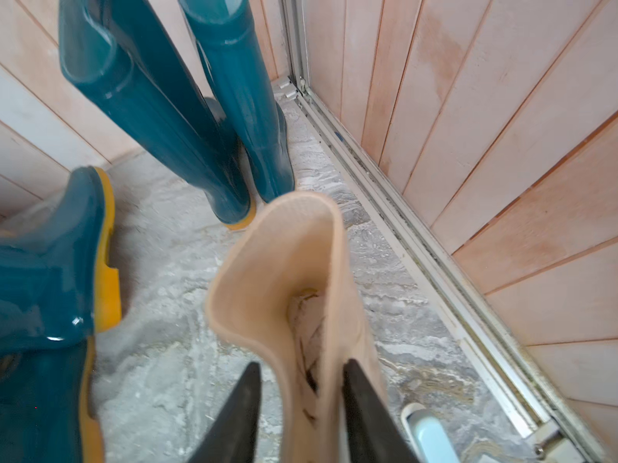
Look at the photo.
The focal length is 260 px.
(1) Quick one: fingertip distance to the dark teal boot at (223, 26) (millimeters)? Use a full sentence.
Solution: Measured at the fingertips, my distance to the dark teal boot at (223, 26) is 188 mm.
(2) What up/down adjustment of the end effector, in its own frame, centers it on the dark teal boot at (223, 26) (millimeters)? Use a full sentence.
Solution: In the gripper's own frame, the vertical correction needed to align with the dark teal boot at (223, 26) is 121 mm up.
